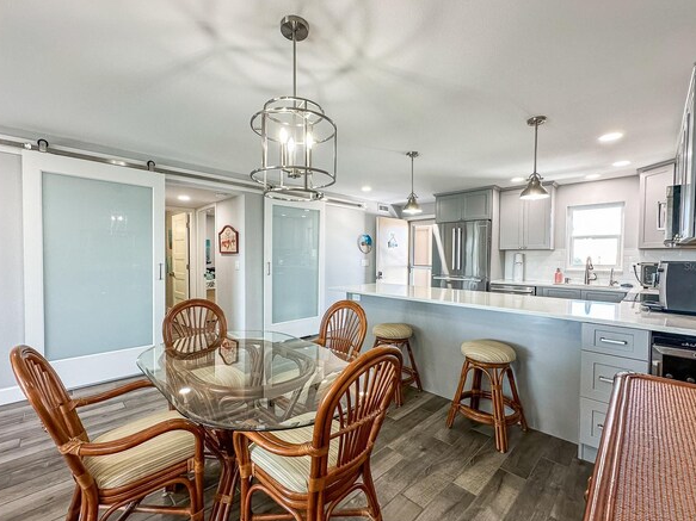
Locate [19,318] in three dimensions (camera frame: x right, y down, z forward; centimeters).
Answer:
(-289, 52, 288)

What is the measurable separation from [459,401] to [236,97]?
266cm

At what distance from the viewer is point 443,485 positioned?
180 centimetres

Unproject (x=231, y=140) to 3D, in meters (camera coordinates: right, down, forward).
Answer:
(-1.11, -1.14, 3.13)

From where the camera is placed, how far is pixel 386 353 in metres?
1.11

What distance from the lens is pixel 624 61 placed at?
6.06 ft

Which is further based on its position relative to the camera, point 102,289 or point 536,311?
point 102,289

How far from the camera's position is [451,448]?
2144mm

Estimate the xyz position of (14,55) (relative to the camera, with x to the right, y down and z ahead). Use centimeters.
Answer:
(-183, -113, 182)

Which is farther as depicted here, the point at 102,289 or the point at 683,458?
the point at 102,289

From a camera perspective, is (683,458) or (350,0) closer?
(683,458)

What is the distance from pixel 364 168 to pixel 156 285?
2739 millimetres

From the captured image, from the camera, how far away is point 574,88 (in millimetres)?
2146

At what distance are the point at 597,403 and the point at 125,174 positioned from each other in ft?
14.4

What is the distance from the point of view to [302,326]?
5005 millimetres

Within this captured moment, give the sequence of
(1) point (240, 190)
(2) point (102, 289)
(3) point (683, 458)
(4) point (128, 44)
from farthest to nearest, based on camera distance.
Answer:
(1) point (240, 190) > (2) point (102, 289) > (4) point (128, 44) > (3) point (683, 458)

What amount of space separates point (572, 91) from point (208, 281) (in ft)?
19.2

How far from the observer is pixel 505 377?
2.49 meters

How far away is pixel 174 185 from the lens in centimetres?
402

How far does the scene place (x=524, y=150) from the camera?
11.0 ft

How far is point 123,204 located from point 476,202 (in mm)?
4575

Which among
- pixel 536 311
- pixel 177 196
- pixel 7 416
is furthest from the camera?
pixel 177 196

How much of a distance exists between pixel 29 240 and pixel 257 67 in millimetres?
2619
